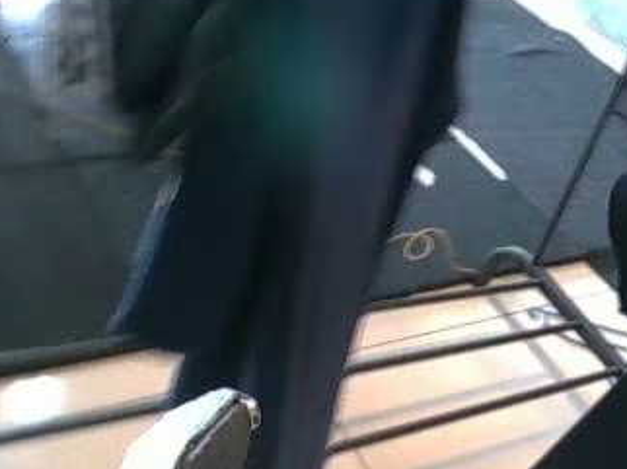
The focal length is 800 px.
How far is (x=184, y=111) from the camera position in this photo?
17.33 inches

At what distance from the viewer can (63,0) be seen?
1.496 ft

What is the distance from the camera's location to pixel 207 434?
0.302ft

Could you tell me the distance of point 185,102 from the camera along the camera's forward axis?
438 millimetres

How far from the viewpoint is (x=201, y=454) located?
89 mm
